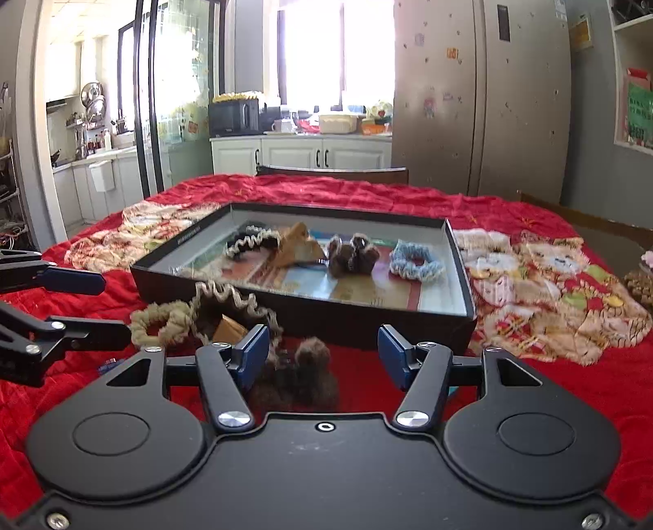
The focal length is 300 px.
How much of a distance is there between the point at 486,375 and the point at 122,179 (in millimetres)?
3037

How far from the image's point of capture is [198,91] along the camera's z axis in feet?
6.60

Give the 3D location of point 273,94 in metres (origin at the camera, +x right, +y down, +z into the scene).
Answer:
(-0.413, -1.299, 2.161)

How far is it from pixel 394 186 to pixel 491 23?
115.7 centimetres

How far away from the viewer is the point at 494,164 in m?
1.24

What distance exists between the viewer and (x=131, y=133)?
2736 mm

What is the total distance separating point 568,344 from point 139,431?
31.0 centimetres

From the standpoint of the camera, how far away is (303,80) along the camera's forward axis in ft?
6.99

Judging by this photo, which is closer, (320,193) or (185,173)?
(320,193)

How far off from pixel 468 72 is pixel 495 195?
604 mm

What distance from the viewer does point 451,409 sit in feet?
0.54

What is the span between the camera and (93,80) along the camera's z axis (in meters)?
2.54

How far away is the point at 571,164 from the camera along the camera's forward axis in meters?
1.11

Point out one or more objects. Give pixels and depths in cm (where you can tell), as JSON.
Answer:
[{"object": "brown fuzzy tie", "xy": [304, 379]}, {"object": "tan clip", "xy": [296, 245], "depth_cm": 32.0}, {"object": "black-and-white scrunchie", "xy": [249, 241], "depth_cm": 33.5}, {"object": "blue scrunchie", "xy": [416, 261], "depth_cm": 33.0}, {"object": "shallow black tray", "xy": [327, 316], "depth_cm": 22.2}]

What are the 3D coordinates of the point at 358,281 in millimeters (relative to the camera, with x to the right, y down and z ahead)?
(34, 25, 305)

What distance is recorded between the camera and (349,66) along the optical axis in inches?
77.33

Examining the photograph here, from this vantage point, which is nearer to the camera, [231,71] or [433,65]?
[433,65]

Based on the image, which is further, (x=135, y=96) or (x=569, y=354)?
(x=135, y=96)
